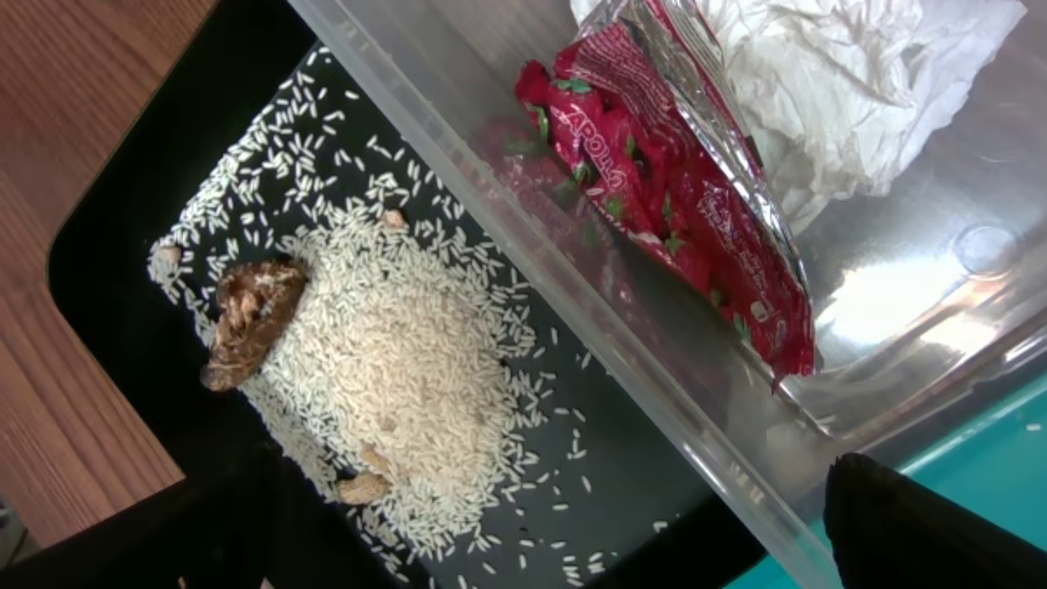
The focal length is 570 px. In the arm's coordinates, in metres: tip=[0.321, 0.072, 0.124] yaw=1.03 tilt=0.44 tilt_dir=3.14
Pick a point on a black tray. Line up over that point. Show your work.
Black tray: pixel (253, 40)
Going straight down, the gripper lands at: (634, 340)
Gap right in the picture ≈ -0.150 m
Gap up in the picture ≈ 0.116 m
Picture right, in the arm's axes = (cos(yaw), sin(yaw)) = (cos(1.03), sin(1.03)) = (0.515, 0.857)
Picture up, in the arm's axes = (-sin(yaw), cos(yaw)) = (-0.857, 0.515)
Move = gap right × picture right + gap up × picture up = -0.150 × (0.515, 0.857) + 0.116 × (-0.857, 0.515) = (-0.177, -0.069) m
New position = tip + move = (0.321, 0.072) + (-0.177, -0.069) = (0.144, 0.003) m
Distance to move = √((-0.177)² + (-0.069)²) = 0.190 m
Lined up before moving (within 0.02 m)? 0.190 ≥ 0.02, so no
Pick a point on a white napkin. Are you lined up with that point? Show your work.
White napkin: pixel (861, 42)
Going straight down, the gripper lands at: (634, 340)
Gap right in the picture ≈ 0.067 m
Gap up in the picture ≈ 0.096 m
Picture right, in the arm's axes = (cos(yaw), sin(yaw)) = (cos(1.03), sin(1.03)) = (0.515, 0.857)
Picture up, in the arm's axes = (-sin(yaw), cos(yaw)) = (-0.857, 0.515)
Move = gap right × picture right + gap up × picture up = 0.067 × (0.515, 0.857) + 0.096 × (-0.857, 0.515) = (-0.048, 0.107) m
New position = tip + move = (0.321, 0.072) + (-0.048, 0.107) = (0.273, 0.179) m
Distance to move = √((-0.048)² + 0.107²) = 0.117 m
Lined up (within 0.02 m)? 0.117 ≥ 0.02, so no
